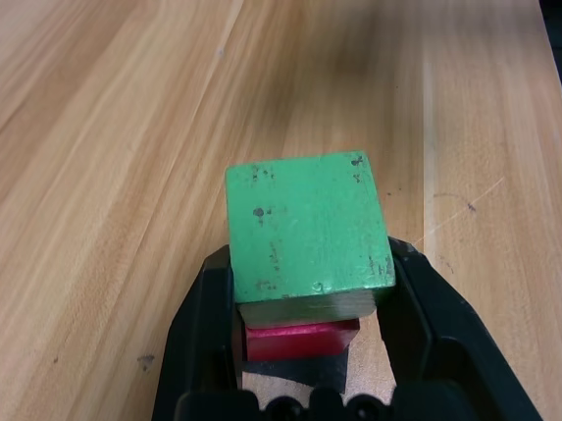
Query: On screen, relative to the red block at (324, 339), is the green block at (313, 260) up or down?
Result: up
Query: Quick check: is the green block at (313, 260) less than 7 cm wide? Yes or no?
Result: Yes.
